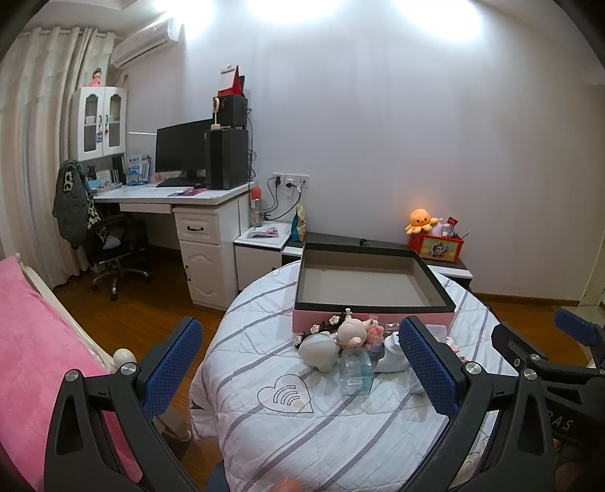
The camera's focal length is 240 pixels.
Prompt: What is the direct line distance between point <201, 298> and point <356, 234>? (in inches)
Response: 44.5 inches

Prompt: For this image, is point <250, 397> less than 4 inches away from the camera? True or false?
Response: false

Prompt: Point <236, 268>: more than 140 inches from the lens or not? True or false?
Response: false

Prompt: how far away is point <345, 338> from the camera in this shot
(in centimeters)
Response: 29.1 centimeters

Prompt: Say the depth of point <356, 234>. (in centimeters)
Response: 159.9 centimeters

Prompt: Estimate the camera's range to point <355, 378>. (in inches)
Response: 10.0 inches

